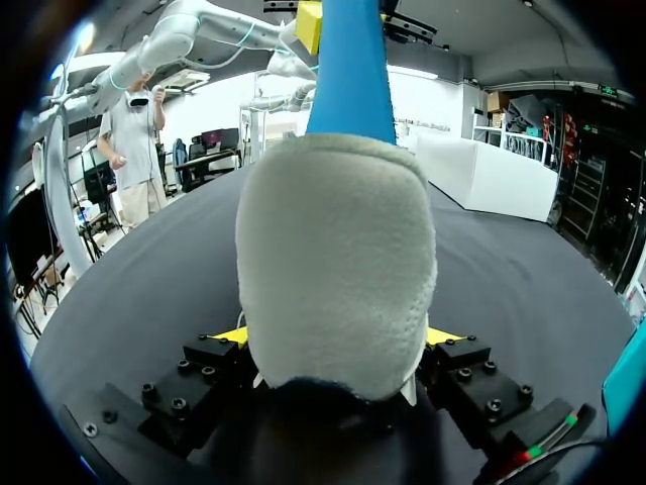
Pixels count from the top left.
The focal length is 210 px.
point (441, 111) range from camera - 3.53 m
lens-to-point (466, 127) distance - 3.60 m
true distance point (446, 130) to point (477, 116) - 1.22 m
